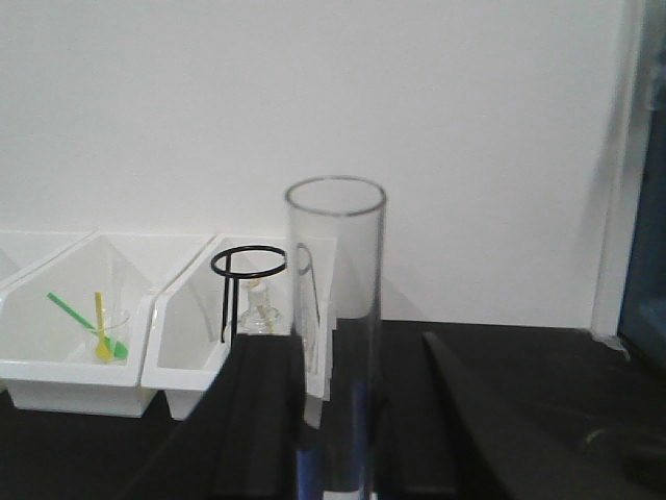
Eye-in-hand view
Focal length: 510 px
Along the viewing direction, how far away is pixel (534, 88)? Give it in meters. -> about 0.564 meters
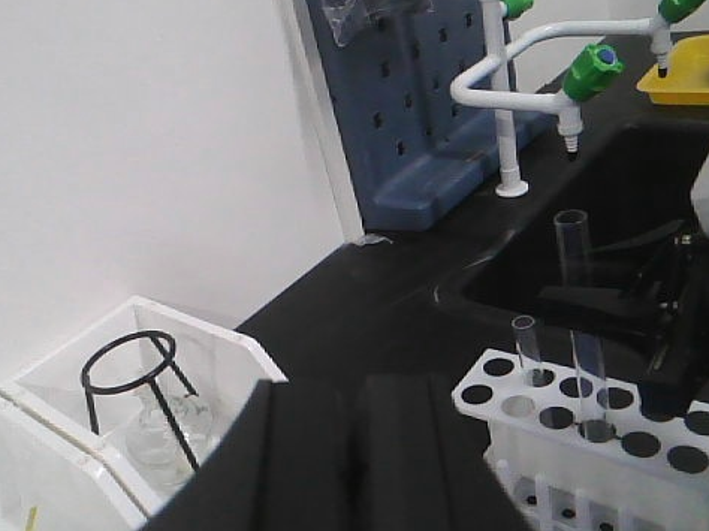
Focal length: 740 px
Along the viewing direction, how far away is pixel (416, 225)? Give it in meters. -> about 0.957 meters
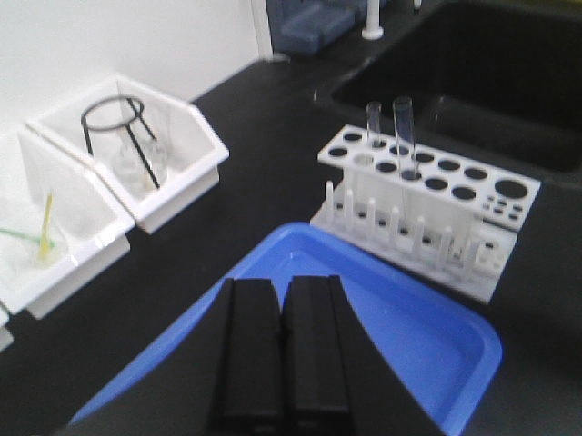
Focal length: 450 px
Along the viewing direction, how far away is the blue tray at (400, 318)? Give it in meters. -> about 0.459 meters
